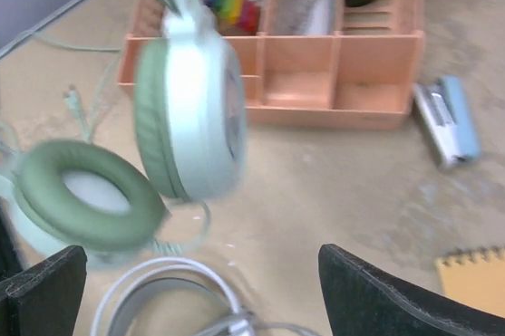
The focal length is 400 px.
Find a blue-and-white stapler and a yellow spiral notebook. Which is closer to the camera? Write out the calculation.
Blue-and-white stapler: at (440, 98), depth ≈ 44.0 cm
Yellow spiral notebook: at (499, 279), depth ≈ 39.3 cm
Depths: 39.3 < 44.0
Closer to the camera: yellow spiral notebook
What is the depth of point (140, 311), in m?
0.473
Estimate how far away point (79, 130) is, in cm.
56.1
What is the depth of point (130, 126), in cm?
54.5
